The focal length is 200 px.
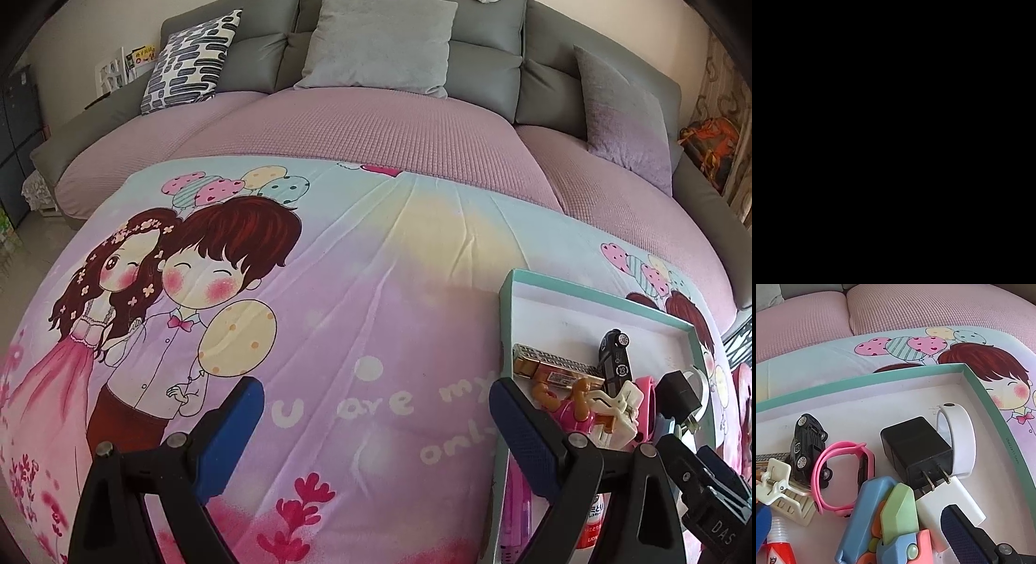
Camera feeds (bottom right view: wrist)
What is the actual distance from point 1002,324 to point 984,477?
44.3 centimetres

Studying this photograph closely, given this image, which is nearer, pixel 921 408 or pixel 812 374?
pixel 921 408

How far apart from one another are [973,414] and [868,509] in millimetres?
155

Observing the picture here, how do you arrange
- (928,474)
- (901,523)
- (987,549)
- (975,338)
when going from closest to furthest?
(987,549) < (901,523) < (928,474) < (975,338)

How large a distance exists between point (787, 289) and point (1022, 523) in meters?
0.970

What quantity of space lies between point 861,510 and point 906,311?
442mm

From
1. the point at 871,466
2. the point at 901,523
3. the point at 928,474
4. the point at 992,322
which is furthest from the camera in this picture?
the point at 992,322

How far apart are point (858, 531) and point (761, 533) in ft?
0.199

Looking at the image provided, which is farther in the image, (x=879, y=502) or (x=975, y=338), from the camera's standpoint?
(x=975, y=338)

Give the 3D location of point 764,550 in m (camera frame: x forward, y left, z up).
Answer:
(0.126, 0.111, -0.111)

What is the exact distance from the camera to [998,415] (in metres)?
0.184

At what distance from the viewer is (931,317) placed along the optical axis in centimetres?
41.2

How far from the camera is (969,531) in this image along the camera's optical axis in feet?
0.261

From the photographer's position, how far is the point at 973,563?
69 mm

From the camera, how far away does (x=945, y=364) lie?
0.735 feet

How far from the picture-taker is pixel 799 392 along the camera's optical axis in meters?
0.206

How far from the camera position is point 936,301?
1.493ft

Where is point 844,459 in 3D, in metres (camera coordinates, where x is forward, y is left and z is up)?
(0.184, 0.048, -0.033)

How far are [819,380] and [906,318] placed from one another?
0.271m

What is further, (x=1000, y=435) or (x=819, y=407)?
(x=819, y=407)

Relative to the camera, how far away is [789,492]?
0.149m

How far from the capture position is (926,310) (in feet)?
1.387

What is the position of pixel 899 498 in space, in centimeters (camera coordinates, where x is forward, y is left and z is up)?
(12.7, -0.3, -4.8)
